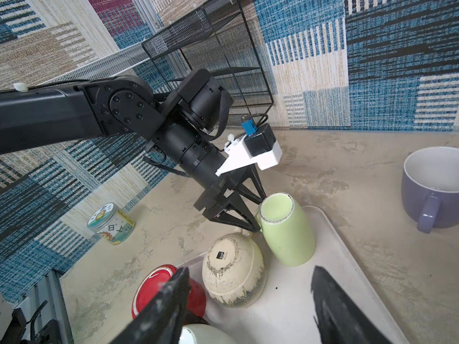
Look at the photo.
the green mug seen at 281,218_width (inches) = 2.8
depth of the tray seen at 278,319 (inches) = 11.4
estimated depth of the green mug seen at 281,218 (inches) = 11.2
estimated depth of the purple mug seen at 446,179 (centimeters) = 31.8
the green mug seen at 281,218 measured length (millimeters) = 120
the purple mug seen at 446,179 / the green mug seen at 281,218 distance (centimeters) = 28.3
